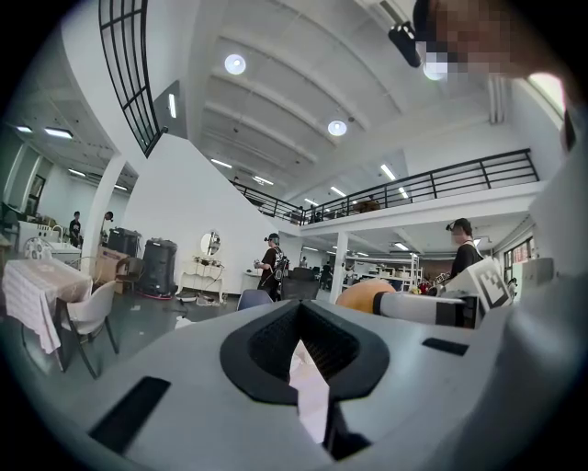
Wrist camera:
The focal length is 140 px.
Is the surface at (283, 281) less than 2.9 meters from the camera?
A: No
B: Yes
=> B: Yes
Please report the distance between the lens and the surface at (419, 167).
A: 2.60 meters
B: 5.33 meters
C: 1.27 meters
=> A: 2.60 meters
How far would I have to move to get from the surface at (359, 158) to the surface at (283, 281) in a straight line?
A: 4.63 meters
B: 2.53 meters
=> A: 4.63 meters
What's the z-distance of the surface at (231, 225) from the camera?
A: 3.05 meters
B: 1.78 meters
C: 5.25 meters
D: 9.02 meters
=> A: 3.05 meters
